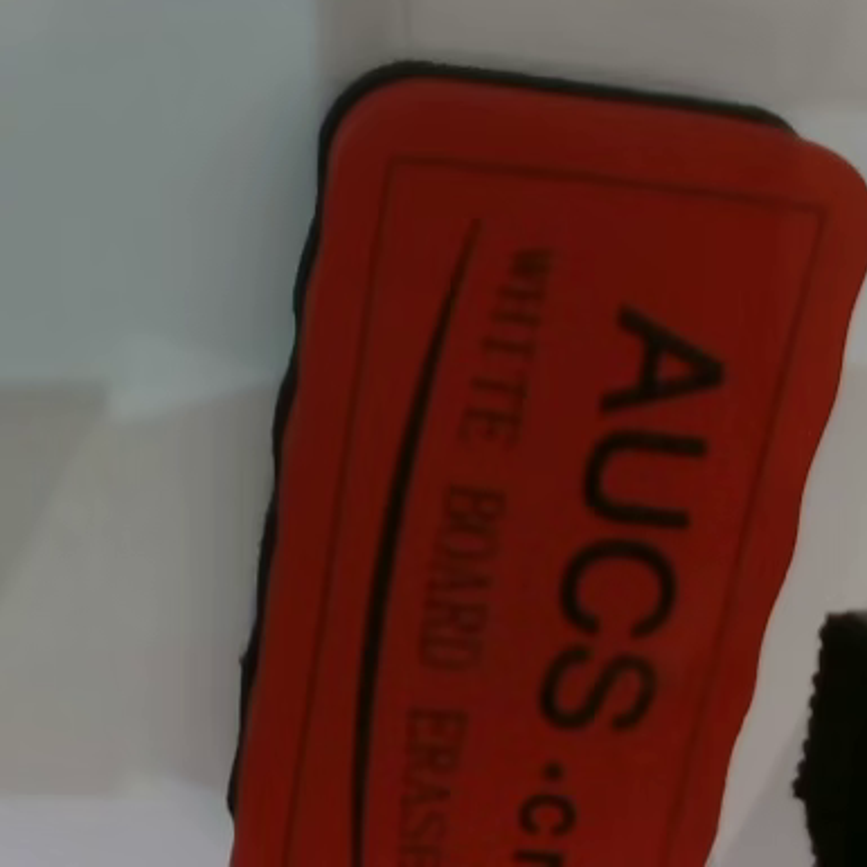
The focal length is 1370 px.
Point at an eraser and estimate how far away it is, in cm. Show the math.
Location: (555, 487)
Edge pixels: (280, 457), (795, 530)
Size in the image = √((795 - 280)² + (530 - 457)²) = 520 px
Actual size ≈ 5.4 cm
Distance = focal length · actual size / size in the image = 1370 · 5.4 / 520 = 14.2 cm
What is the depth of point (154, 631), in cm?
15.7
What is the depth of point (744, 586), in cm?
14.5
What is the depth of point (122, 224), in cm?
14.4
